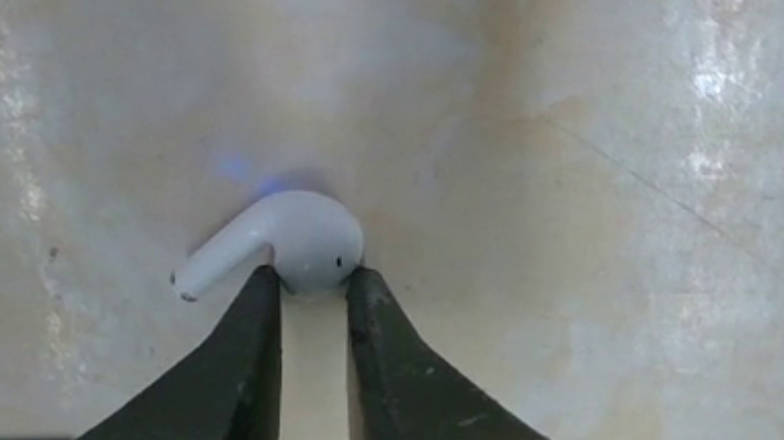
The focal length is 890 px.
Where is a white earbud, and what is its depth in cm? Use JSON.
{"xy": [293, 223], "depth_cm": 14.6}
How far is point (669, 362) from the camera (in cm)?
15.7
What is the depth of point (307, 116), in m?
0.142
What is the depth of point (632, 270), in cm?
15.0
